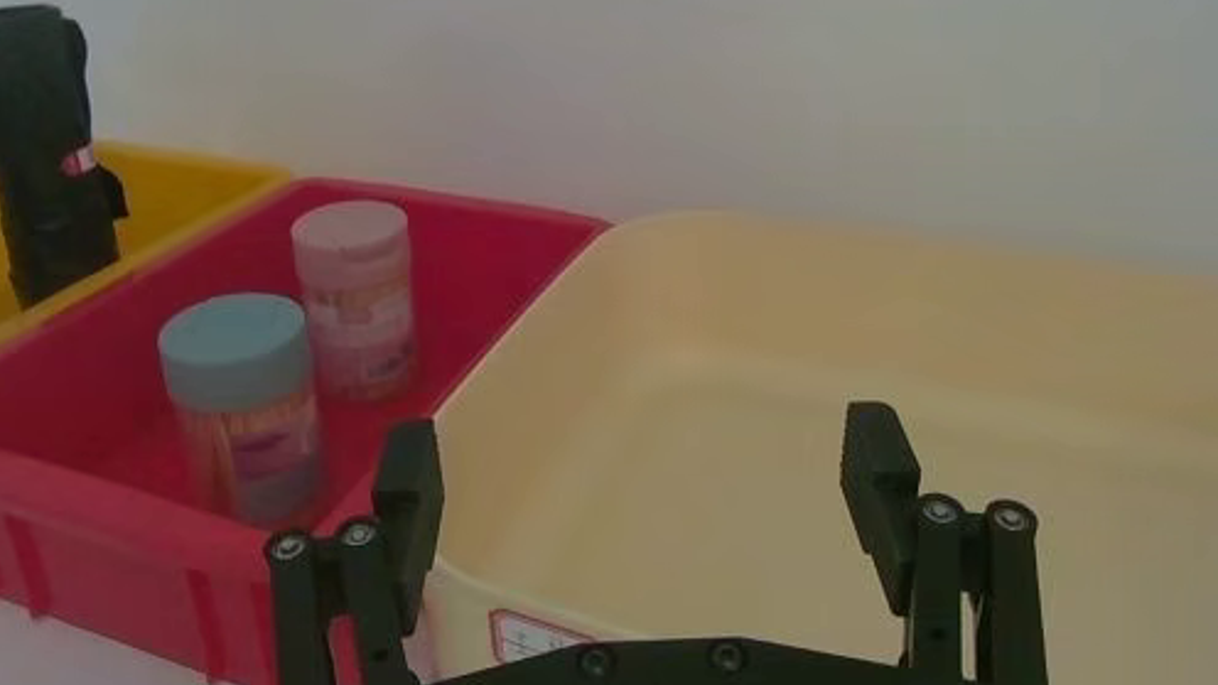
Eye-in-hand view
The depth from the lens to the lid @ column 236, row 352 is 32.1cm.
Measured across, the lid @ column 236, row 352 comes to 4.6cm.
